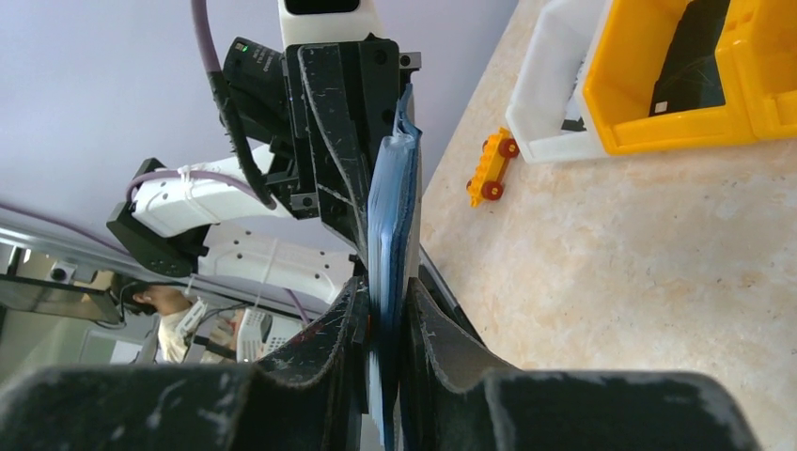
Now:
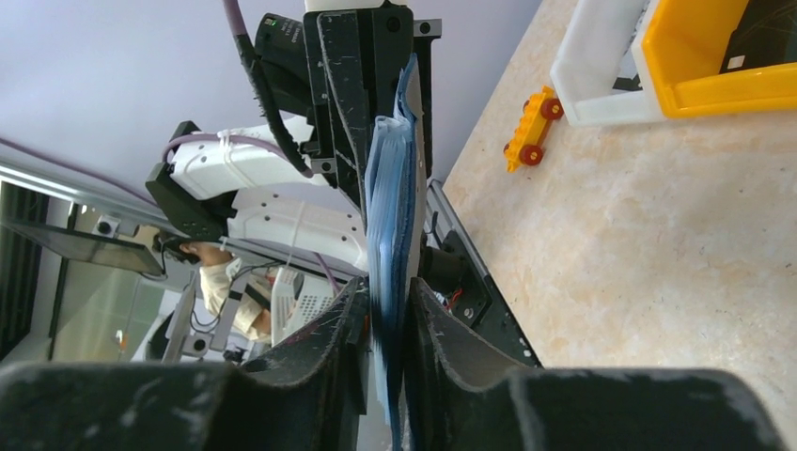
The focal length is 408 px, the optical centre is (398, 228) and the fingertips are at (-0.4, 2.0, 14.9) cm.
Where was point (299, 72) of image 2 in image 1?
[270, 102]
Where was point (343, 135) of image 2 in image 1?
[331, 167]
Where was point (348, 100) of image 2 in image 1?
[335, 131]
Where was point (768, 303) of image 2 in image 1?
[706, 315]
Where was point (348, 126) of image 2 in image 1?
[337, 157]
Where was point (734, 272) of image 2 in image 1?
[676, 289]
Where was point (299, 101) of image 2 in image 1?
[264, 129]
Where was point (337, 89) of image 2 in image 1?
[323, 121]
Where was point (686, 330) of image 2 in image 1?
[641, 344]
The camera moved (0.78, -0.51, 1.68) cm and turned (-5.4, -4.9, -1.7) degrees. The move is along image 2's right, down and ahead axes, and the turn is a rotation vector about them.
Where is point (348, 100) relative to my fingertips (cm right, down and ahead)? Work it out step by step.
Same point in image 1: (335, 131)
Lens distortion: too large to triangulate
Depth by eye: about 21.3 cm
Right of the camera = (x - centre x) * depth / focal length = (348 - 398) * 21.3 / 408 = -2.6 cm
Down from the camera = (y - centre y) * depth / focal length = (100 - 228) * 21.3 / 408 = -6.7 cm
Offset = (right, down, depth) - fingertips = (-2.6, -6.7, 21.3) - (-0.4, 2.0, 14.9) = (-2.2, -8.7, 6.4) cm
Between the fingers? no
